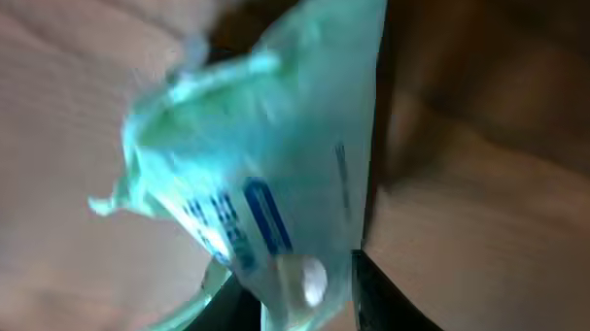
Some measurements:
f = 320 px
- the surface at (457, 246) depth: 12 cm
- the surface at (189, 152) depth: 7 cm
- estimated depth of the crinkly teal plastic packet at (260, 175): 7 cm
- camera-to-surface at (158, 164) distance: 7 cm
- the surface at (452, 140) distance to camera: 9 cm
